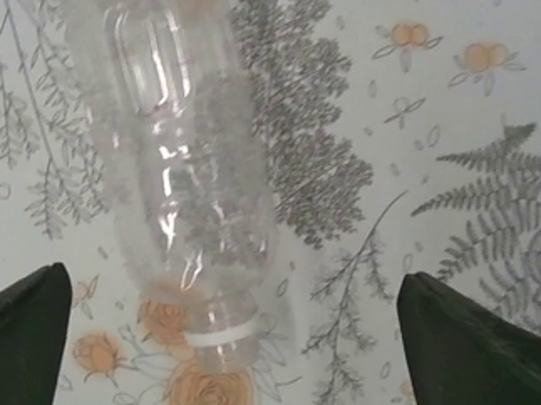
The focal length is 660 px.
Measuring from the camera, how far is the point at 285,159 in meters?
0.300

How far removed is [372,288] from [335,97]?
0.089 meters

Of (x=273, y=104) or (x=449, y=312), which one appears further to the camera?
(x=273, y=104)

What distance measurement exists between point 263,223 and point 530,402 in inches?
8.62

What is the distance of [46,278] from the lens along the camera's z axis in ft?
0.440

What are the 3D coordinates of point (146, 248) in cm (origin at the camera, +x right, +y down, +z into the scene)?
(-5.6, 2.1, 29.5)

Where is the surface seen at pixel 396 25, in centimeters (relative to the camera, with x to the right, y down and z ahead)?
(5.7, -8.0, 30.2)

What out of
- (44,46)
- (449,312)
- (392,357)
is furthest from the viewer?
(392,357)

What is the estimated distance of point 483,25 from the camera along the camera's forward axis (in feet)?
1.004

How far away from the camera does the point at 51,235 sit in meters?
0.290

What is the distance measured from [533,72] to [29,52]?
229 millimetres

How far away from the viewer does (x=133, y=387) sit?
298mm

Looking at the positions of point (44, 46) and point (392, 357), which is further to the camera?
point (392, 357)

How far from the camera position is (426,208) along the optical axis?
12.14 inches

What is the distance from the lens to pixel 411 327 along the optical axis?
14.3 cm

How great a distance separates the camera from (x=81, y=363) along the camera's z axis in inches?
11.62

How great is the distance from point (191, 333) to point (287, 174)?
0.083 m

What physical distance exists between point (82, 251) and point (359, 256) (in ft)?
0.413

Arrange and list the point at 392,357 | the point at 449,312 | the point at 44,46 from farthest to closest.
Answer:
the point at 392,357
the point at 44,46
the point at 449,312

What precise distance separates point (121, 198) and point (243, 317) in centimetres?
7.6

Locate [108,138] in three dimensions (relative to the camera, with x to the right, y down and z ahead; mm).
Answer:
(-72, -29, 290)

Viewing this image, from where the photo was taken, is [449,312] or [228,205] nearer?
[449,312]

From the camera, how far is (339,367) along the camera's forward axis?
308 mm
